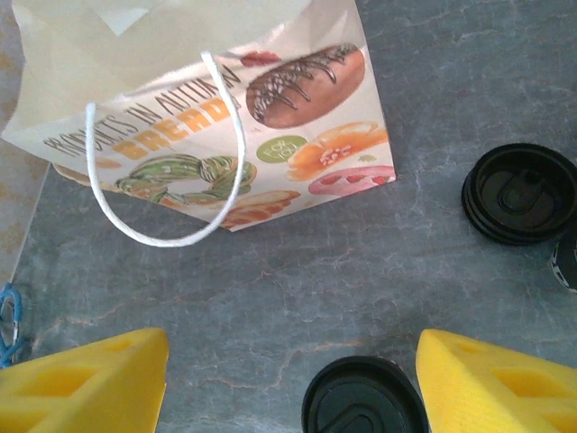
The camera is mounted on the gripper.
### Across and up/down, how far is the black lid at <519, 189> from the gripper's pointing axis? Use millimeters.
The alignment correction needed for the black lid at <519, 189> in the gripper frame is 206 mm to the right and 47 mm down.

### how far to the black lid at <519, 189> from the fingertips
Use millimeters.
Distance from the claw tips to the black lid at <519, 189> is estimated at 310 mm.

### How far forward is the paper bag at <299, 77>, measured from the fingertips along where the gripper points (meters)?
The fingertips would draw even with the paper bag at <299, 77> after a forward move of 0.144 m.

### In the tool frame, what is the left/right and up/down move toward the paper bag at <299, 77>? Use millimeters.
The alignment correction needed for the paper bag at <299, 77> in the end effector's frame is 4 mm to the right and 55 mm up.

